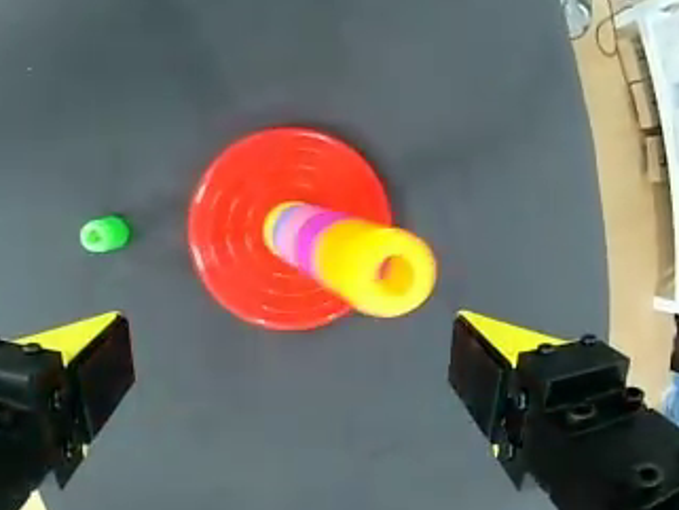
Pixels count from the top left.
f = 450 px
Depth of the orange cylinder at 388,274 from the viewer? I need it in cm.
15.5 centimetres from the camera.

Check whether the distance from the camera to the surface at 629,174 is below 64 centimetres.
No.

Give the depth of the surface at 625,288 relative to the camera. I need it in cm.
Approximately 138.6 centimetres.

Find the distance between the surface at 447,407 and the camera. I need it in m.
It's about 0.440 metres away.

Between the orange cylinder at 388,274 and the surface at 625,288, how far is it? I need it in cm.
Just about 160.2 centimetres.

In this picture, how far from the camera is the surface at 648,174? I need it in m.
Looks like 1.365 metres.

